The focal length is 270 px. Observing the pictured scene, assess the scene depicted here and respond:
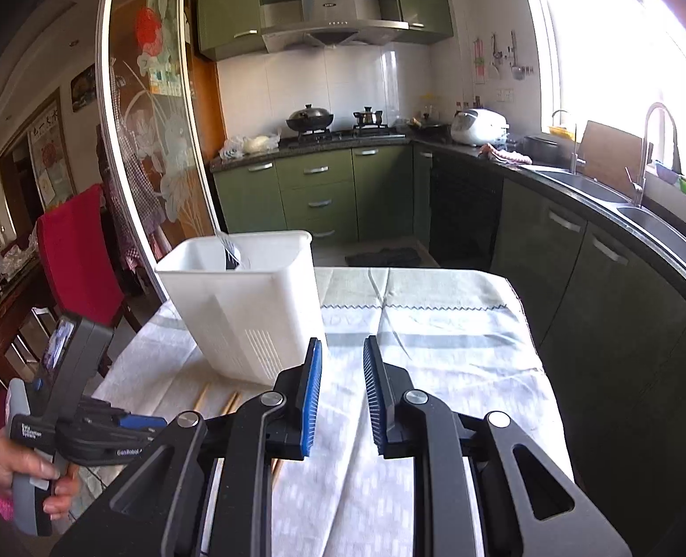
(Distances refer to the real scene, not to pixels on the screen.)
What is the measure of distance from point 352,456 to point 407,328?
0.18m

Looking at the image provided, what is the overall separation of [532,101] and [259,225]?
1.86 meters

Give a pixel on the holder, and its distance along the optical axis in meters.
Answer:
(249, 308), 0.203 meters

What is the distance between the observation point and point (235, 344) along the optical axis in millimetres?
240

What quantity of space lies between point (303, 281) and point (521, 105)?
5.558 ft

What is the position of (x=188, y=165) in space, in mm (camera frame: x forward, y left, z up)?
(1183, 813, 601)

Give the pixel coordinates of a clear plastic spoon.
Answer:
(229, 251)

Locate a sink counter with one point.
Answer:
[607, 197]

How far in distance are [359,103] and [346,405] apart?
2.17 meters

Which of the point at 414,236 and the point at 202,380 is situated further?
the point at 414,236

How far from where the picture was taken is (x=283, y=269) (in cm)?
17.9

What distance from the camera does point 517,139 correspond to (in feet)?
3.79

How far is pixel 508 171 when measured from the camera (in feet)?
2.54

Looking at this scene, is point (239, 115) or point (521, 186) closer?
point (521, 186)

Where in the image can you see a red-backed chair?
(76, 255)

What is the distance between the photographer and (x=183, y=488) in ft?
0.13

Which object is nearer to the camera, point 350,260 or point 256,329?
point 256,329

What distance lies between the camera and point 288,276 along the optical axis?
0.18 meters

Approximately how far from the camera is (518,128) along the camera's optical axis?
1175mm

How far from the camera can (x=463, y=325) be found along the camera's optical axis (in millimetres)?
327

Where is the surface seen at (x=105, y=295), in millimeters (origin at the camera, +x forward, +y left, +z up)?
(853, 1036, -70)
